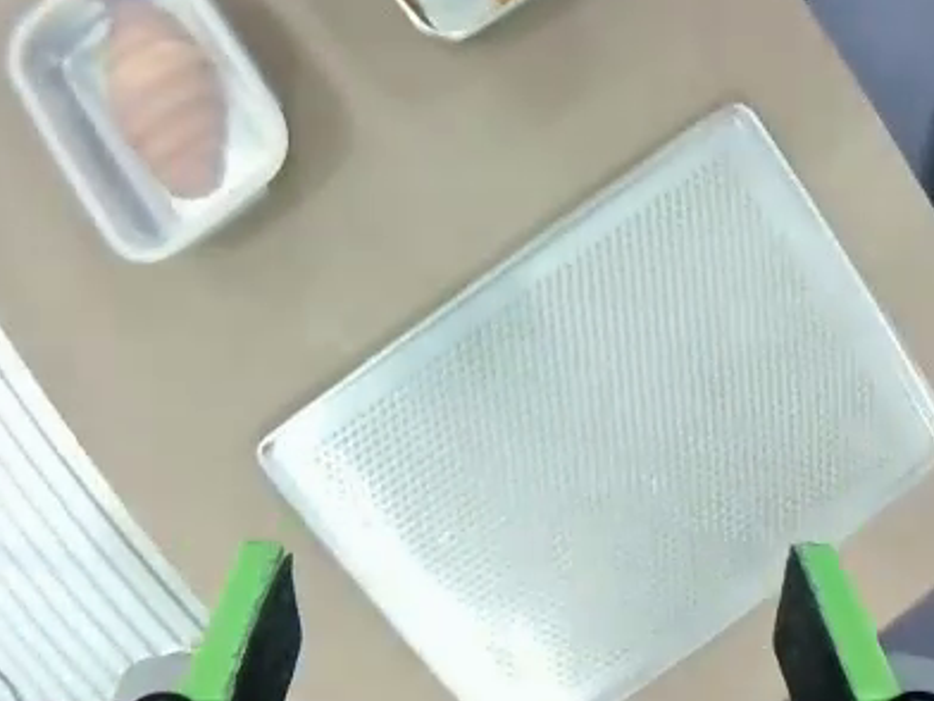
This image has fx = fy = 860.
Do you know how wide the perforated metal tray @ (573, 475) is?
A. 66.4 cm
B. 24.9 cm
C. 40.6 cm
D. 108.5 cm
C
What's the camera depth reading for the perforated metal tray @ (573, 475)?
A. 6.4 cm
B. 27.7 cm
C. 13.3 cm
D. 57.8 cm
D
